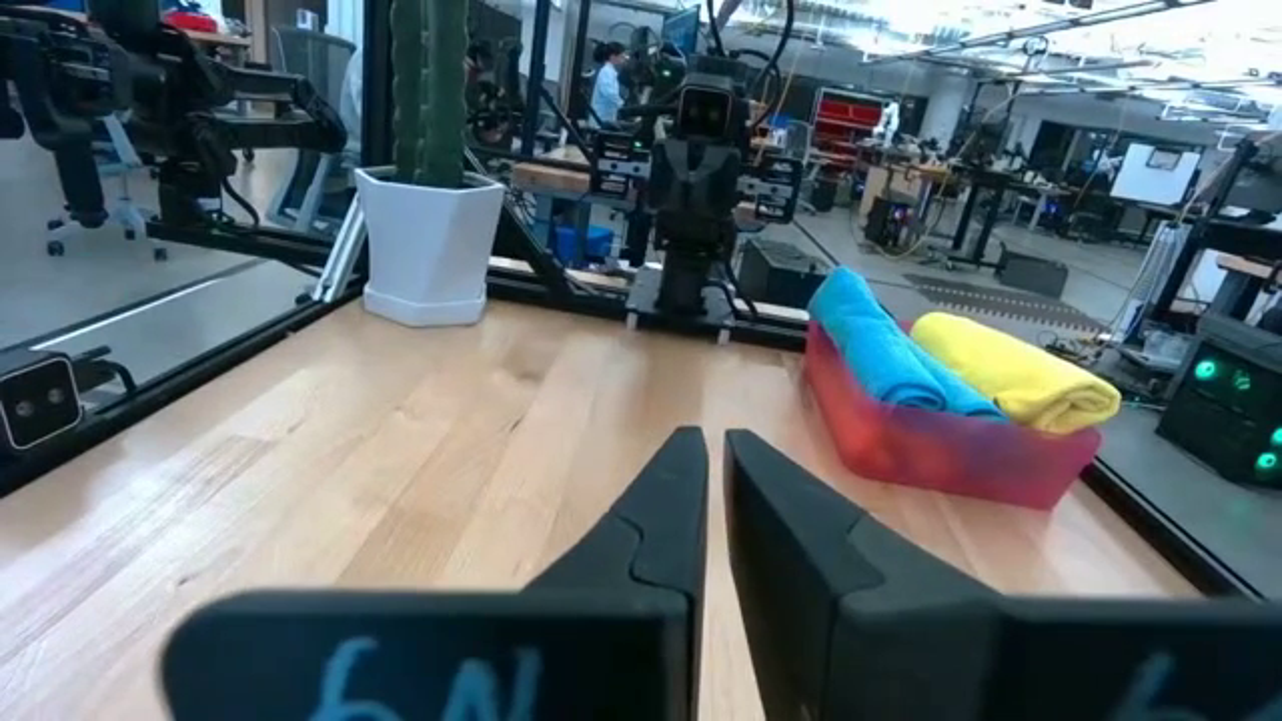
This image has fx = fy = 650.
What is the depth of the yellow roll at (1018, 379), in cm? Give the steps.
Physical size ≈ 19.1 cm
Opposite edges: (912, 326), (1104, 422)
Apparent size = √((1104 - 912)² + (422 - 326)²) = 215 px
Distance from the camera = focal length × physical size / apparent size = 650 × 19.1 / 215 = 57.7 cm
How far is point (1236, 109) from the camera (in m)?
4.158
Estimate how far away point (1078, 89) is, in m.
4.503
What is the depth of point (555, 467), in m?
0.451
